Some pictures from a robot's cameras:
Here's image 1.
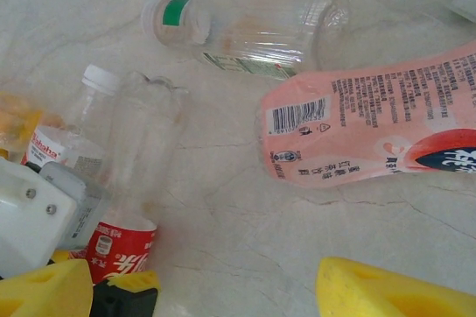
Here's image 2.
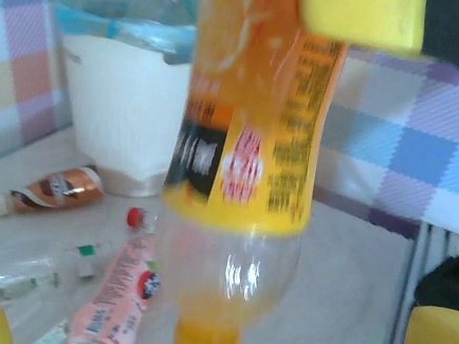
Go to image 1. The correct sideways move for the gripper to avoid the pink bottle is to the left.
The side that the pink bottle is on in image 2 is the left.
